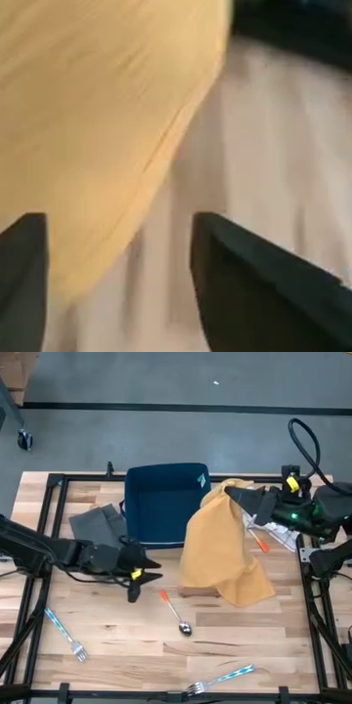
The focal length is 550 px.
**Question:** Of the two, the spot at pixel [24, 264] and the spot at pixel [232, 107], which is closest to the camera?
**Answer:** The spot at pixel [24, 264]

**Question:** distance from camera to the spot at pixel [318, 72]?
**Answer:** ~64.7 cm

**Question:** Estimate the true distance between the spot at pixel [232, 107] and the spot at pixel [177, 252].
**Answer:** ~19.7 cm

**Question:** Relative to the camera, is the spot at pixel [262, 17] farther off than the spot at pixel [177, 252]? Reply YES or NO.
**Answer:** YES

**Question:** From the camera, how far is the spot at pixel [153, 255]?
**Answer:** ~36.7 cm

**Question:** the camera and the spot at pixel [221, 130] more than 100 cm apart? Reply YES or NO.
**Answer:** NO

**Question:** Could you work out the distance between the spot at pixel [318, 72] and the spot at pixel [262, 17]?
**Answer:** ~8.8 cm

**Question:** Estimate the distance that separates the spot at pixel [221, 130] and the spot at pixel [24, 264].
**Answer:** ~42.9 cm

